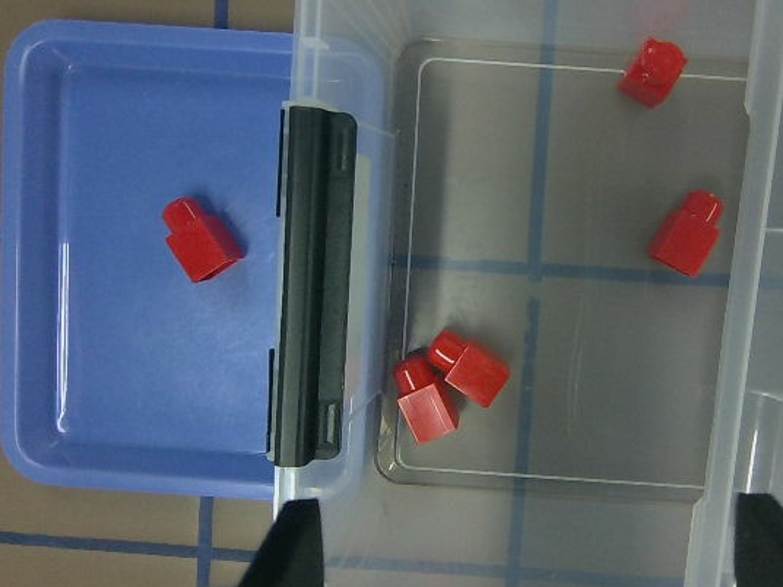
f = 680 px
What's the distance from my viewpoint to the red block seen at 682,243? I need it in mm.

449

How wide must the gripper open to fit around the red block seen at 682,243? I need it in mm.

34

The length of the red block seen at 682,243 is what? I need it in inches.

2.2

